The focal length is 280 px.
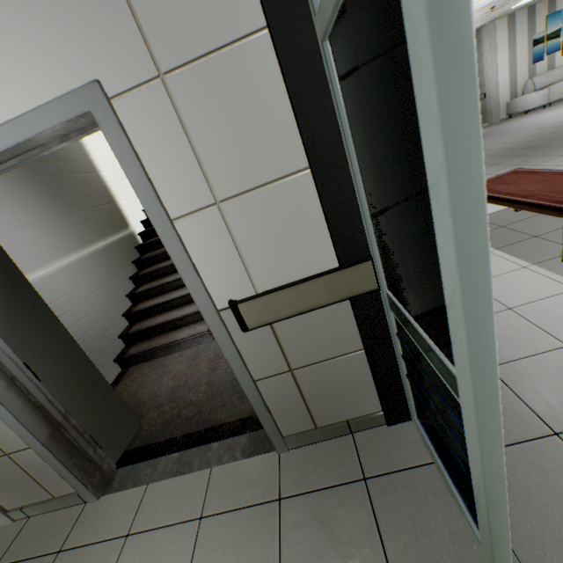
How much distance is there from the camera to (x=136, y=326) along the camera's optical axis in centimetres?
393

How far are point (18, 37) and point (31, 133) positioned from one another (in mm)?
313

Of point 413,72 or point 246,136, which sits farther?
point 246,136

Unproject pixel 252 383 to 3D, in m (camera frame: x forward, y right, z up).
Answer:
(1.63, -0.17, -0.59)

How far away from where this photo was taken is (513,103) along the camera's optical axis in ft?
34.4

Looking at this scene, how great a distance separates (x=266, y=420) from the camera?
5.74 ft

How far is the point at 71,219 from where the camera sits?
3734mm

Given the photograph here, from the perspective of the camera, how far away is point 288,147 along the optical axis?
1.17m

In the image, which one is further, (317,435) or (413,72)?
(317,435)

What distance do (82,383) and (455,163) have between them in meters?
2.70

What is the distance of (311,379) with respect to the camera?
1660 mm

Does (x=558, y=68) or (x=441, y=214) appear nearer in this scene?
(x=441, y=214)

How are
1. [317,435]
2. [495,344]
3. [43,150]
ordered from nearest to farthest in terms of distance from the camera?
[495,344], [43,150], [317,435]

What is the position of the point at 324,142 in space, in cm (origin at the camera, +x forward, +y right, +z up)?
(114, 17, 56)

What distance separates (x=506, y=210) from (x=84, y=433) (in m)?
5.37

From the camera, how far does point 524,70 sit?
1039 cm

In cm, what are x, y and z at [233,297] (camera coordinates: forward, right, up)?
(144, -25, -8)

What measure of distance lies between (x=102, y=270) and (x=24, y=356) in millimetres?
2335

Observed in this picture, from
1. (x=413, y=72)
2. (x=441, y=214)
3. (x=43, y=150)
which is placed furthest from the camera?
(x=43, y=150)

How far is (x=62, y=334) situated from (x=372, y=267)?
2.30 metres

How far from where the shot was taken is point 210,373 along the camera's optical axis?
2.94 m

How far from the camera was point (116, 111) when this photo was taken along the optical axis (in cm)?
111

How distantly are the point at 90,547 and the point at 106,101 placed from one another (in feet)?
8.20
